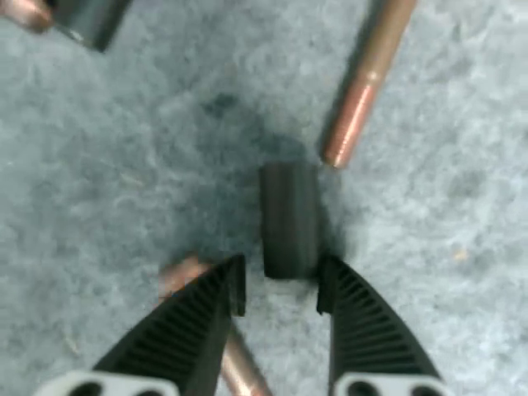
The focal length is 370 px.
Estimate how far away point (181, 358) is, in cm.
8.0
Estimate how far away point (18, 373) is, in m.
0.126
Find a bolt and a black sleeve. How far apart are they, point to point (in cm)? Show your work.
Bolt: pixel (362, 91), depth ≈ 11.7 cm
Black sleeve: pixel (288, 218), depth ≈ 11.4 cm
Difference across the image ≈ 4.6 cm
Depth difference = 11.7 − 11.4 = 0.3 cm
Distance = √(difference across the image² + depth difference²) = √(4.6² + 0.3²) = 4.6 cm
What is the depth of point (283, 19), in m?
0.123
